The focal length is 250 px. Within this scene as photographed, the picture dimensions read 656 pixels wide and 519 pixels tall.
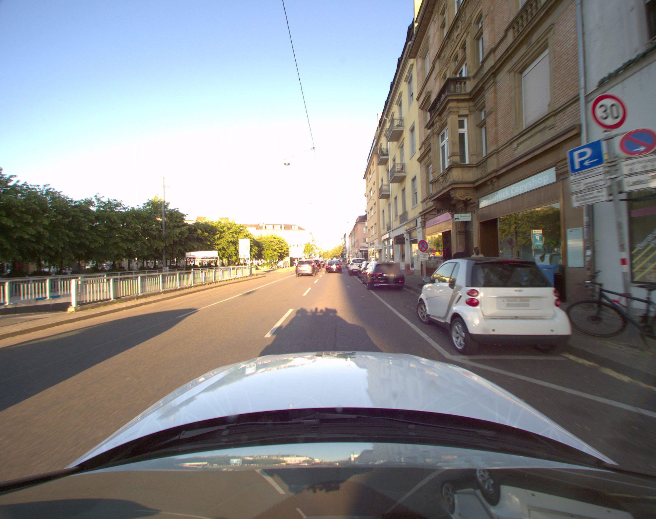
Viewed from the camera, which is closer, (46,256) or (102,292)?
(102,292)

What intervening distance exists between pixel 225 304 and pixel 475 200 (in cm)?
1114

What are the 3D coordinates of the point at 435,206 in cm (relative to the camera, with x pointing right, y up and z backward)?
(532, 263, -1273)

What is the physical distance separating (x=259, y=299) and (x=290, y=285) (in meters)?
5.41

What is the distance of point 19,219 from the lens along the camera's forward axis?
1539 centimetres

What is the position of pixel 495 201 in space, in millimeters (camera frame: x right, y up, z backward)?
(6302, 2143, -9488)

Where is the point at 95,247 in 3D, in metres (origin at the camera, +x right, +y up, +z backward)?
(-20.25, 0.90, -20.96)

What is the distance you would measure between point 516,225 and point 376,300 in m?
7.12

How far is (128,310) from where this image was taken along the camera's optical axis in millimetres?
9435

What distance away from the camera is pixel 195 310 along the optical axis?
27.1 feet

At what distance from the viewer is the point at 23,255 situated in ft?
59.1

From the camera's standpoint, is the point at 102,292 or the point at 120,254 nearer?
the point at 102,292

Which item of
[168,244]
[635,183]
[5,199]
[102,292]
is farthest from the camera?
[168,244]

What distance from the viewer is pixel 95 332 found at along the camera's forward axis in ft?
19.8

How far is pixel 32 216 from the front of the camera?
16325 millimetres

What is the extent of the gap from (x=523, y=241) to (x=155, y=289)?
17241mm

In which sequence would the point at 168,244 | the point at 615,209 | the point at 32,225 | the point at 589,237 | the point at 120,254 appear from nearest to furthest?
the point at 615,209, the point at 589,237, the point at 32,225, the point at 120,254, the point at 168,244

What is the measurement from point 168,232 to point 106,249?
5.88 metres

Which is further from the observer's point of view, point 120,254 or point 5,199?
point 120,254

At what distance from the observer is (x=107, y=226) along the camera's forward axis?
847 inches

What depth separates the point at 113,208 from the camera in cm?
2276

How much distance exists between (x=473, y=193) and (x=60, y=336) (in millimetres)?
14253

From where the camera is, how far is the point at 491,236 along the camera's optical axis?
10.5m
